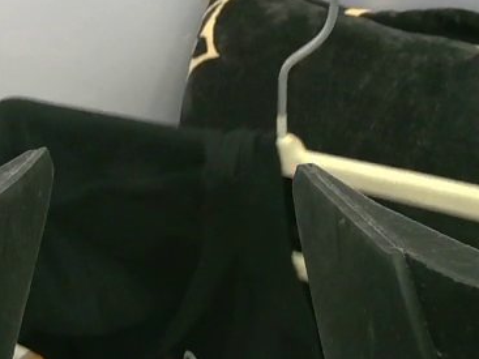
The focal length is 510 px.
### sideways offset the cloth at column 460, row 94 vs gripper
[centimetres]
24.6 centimetres right, more or less.

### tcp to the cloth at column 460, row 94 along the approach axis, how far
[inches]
The cloth at column 460, row 94: 8.5 inches.

